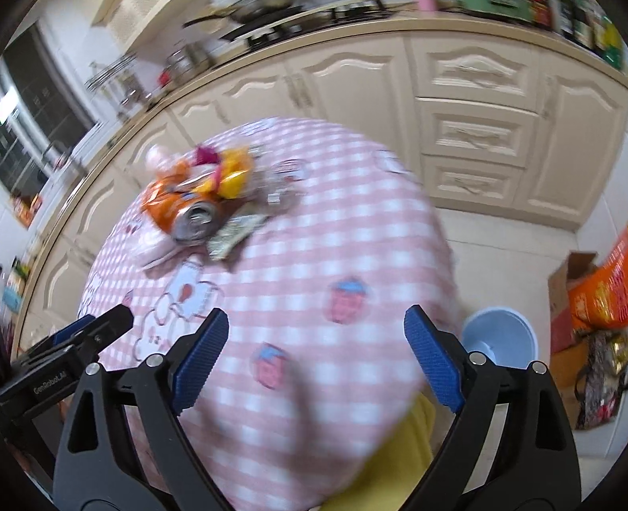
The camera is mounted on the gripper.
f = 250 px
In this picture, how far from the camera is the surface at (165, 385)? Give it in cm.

Approx. 6.0 cm.

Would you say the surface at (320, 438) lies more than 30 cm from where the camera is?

No.

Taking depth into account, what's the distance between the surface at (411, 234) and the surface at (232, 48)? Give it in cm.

Approx. 164.8 cm.

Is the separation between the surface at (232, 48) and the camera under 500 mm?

No.

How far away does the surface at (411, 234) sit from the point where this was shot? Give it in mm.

Approx. 165 mm.

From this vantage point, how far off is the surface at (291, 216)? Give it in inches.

Approx. 8.5 in.

